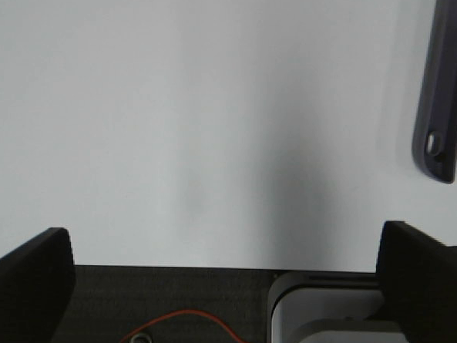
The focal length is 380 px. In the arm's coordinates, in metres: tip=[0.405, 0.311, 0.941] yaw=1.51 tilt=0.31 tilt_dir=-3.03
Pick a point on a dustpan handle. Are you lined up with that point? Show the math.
Dustpan handle: at (443, 82)
Where the gripper would land: (232, 170)
Error right in the picture: about 0.182 m
Error up in the picture: about 0.081 m
Picture right, in the arm's axes = (cos(yaw), sin(yaw)) = (cos(1.51), sin(1.51)) = (0.061, 0.998)
Picture up, in the arm's axes = (-sin(yaw), cos(yaw)) = (-0.998, 0.061)
Move = error right * picture right + error up * picture up = 0.182 * (0.061, 0.998) + 0.081 * (-0.998, 0.061) = (-0.070, 0.187) m
Goal = tip + move = (0.405, 0.311) + (-0.070, 0.187) = (0.335, 0.498) m
Length of the move = sqrt((-0.070)^2 + 0.187^2) = 0.200 m
Lined up (within 0.02 m)? 0.200 >= 0.02, so no
